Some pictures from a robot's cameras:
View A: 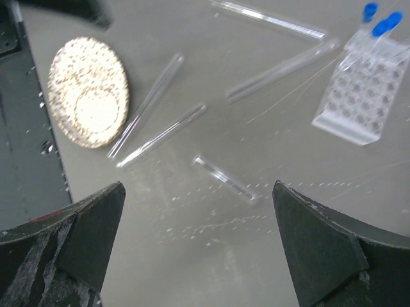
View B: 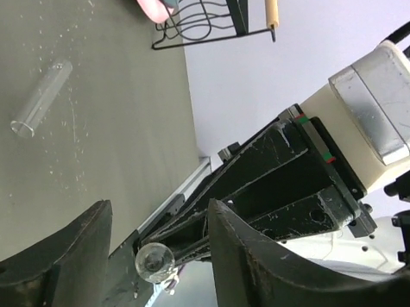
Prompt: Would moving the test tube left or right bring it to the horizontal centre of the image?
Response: Right.

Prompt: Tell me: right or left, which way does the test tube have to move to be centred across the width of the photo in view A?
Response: Left.

